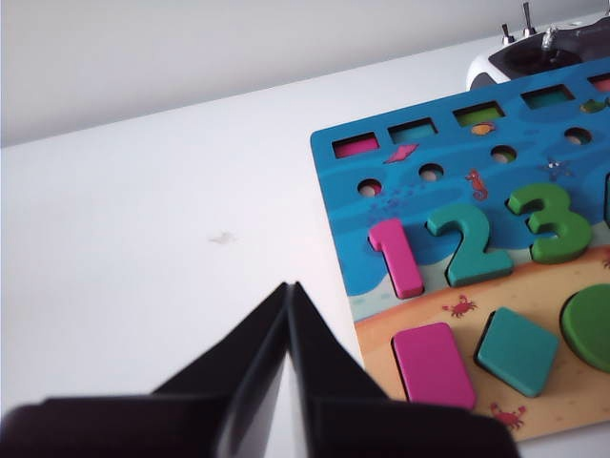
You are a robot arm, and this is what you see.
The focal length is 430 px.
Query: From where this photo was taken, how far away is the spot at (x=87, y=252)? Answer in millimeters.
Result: The depth is 314 millimeters.
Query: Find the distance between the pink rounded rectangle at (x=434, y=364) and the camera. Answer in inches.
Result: 6.5 inches.
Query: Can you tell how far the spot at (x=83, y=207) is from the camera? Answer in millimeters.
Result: Close to 365 millimeters.
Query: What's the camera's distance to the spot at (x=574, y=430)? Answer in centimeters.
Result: That's 15.8 centimeters.
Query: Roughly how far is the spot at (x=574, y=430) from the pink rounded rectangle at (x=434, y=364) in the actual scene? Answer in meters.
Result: The distance is about 0.054 meters.
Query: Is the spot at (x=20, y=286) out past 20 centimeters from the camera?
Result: yes
